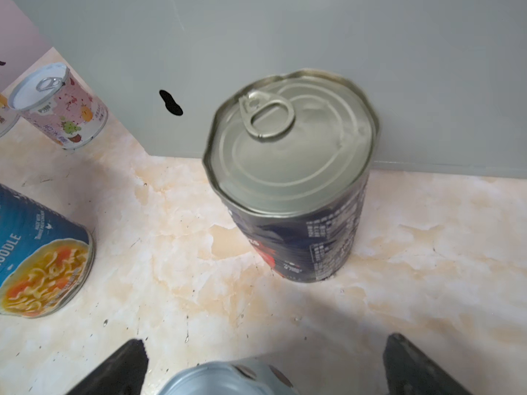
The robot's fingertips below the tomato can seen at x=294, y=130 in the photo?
yep

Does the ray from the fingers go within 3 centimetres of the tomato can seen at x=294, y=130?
nope

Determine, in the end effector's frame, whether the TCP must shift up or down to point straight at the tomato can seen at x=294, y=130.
up

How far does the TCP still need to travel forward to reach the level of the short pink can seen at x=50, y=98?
0.233 metres

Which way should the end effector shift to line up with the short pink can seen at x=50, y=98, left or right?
left

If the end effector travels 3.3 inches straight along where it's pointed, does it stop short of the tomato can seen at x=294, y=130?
nope

